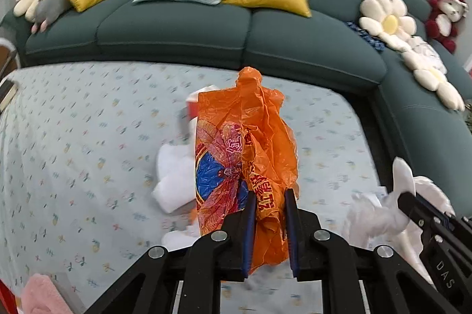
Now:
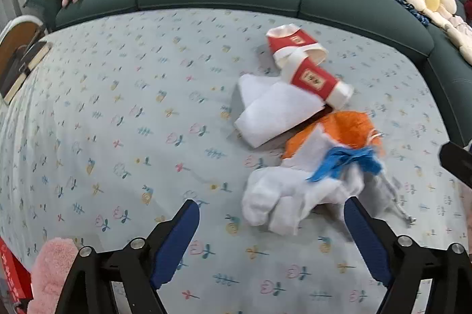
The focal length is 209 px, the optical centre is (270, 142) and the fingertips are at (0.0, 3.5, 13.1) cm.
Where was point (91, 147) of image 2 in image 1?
[54, 204]
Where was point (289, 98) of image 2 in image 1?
[190, 174]
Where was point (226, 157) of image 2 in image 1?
[148, 219]
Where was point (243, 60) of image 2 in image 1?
[167, 126]
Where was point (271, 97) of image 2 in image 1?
[177, 172]
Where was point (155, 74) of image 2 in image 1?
[97, 140]
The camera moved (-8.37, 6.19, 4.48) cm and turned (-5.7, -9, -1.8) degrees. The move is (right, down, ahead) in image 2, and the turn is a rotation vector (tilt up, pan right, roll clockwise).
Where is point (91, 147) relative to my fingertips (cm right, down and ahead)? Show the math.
In image 1: (54, 204)
Lens distortion: too large to triangulate
Estimated depth ≈ 20.2 cm
Right of the camera ≈ -23.9 cm
Down from the camera ≈ 0.7 cm
From the fingertips = (right, down, depth) - fingertips = (-23.9, 0.7, 20.2) - (0.0, 3.5, 13.1) = (-23.9, -2.8, 7.1) cm
Would the fingertips close on that exact spot? no
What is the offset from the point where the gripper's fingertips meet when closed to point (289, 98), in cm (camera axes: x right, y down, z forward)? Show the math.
In image 1: (190, 174)
Lens distortion: too large to triangulate
Estimated depth ≈ 23.2 cm
Right of the camera = (x - centre x) × depth / focal length = (289 - 270) × 23.2 / 209 = 2.1 cm
Down from the camera = (y - centre y) × depth / focal length = (98 - 142) × 23.2 / 209 = -4.9 cm
From the fingertips = (right, down, depth) - fingertips = (2.1, -4.9, 23.2) - (0.0, 3.5, 13.1) = (2.1, -8.4, 10.1) cm
Would the fingertips close on that exact spot? no
